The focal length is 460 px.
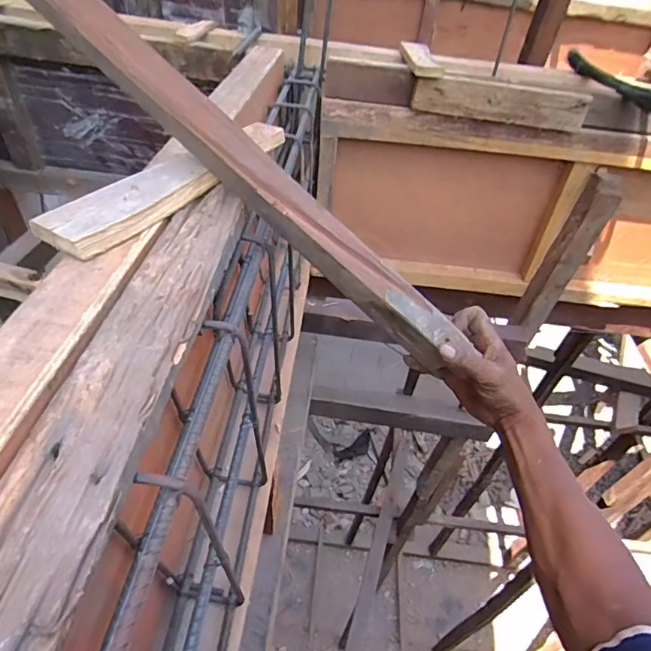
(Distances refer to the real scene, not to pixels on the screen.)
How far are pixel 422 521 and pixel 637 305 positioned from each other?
0.985m

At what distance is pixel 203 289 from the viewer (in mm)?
436

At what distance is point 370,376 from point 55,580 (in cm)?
101.2

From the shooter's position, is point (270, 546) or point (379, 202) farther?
point (379, 202)

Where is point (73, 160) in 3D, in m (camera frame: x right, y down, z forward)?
(-0.674, -0.441, 1.242)

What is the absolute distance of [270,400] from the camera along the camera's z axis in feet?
2.566

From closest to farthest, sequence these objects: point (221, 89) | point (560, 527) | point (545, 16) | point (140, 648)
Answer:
point (560, 527)
point (140, 648)
point (221, 89)
point (545, 16)

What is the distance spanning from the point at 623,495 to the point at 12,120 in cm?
200.7

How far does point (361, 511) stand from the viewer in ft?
6.340

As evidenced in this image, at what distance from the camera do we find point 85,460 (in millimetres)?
298

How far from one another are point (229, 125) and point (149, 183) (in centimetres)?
10.7

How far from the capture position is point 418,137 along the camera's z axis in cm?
104.2

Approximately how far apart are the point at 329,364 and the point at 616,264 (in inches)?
32.54

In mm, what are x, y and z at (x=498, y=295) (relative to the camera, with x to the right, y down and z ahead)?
(472, -81, 1270)

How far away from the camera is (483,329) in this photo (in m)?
0.521

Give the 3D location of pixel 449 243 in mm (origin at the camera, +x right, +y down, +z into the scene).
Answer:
(328, -219, 1233)

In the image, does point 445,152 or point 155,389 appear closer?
point 155,389

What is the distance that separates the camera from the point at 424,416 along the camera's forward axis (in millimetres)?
1197

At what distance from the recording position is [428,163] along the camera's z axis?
43.21 inches

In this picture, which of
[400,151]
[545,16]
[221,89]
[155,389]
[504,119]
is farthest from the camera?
[545,16]

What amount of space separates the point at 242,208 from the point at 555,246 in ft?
2.239

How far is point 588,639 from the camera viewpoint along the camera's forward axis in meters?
0.393

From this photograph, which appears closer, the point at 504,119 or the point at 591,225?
the point at 591,225
